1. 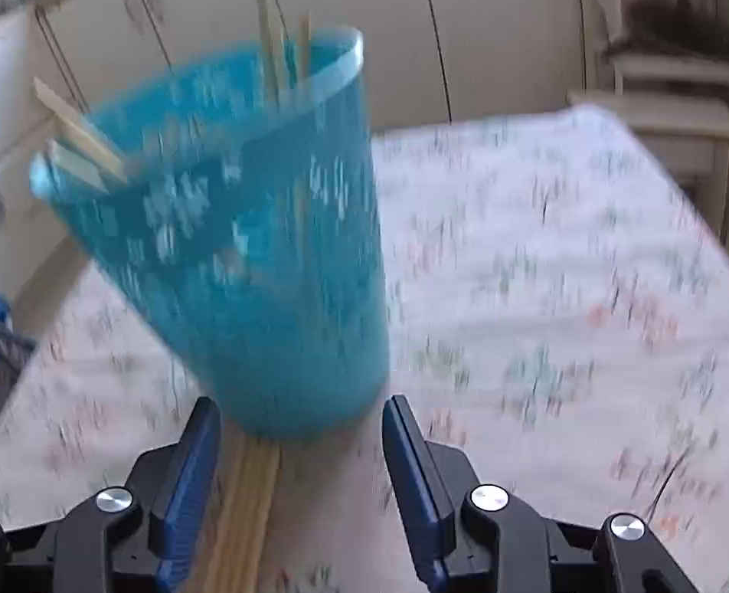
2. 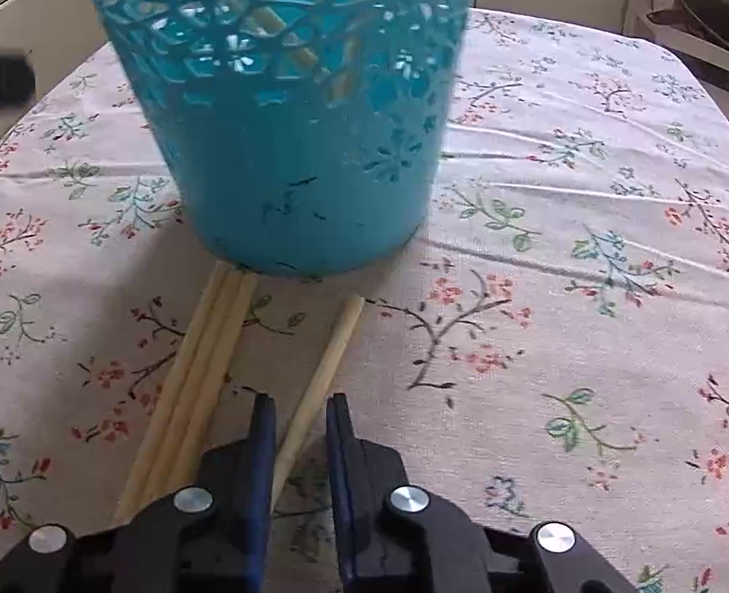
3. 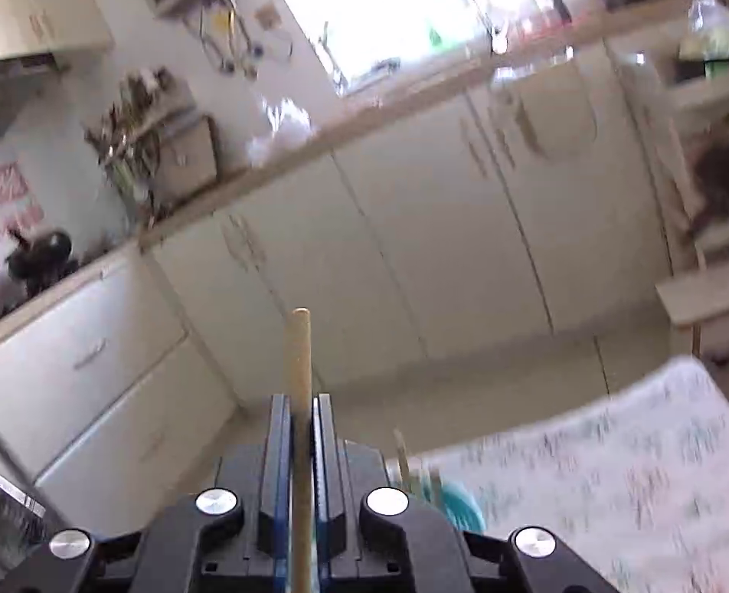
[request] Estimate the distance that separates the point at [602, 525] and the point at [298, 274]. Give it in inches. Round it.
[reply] 45 inches
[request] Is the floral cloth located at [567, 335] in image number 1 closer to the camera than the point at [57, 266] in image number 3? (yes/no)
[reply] yes
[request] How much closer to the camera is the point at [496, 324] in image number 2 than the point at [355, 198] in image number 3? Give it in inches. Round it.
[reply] 41 inches
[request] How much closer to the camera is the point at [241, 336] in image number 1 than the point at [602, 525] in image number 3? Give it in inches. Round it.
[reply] 6 inches
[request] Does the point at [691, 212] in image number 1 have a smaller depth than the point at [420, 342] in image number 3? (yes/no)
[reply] yes
